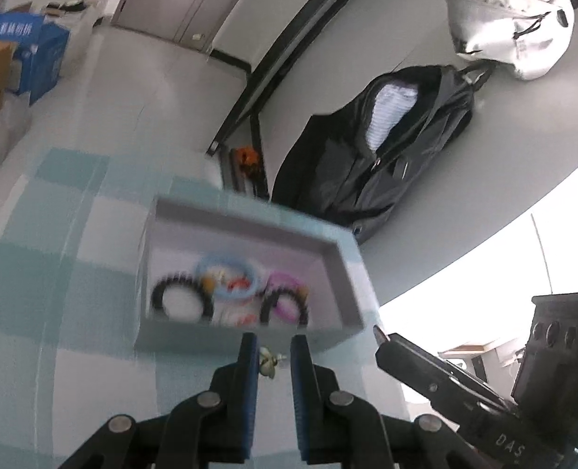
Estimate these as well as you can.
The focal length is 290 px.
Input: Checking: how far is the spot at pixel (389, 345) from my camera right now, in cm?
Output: 14.5 cm, roughly.
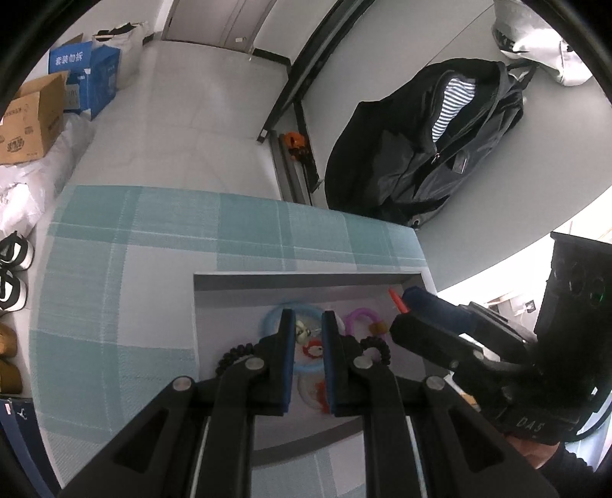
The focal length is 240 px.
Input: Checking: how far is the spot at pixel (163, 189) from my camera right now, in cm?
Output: 17.2 cm, roughly.
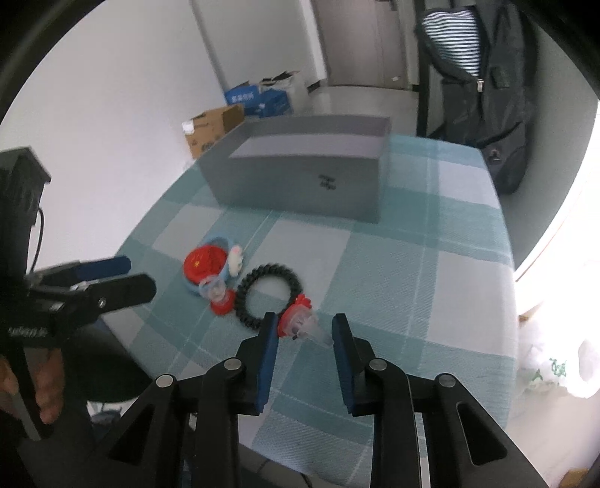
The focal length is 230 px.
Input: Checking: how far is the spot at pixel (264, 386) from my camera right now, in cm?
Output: 7.3 cm, roughly.
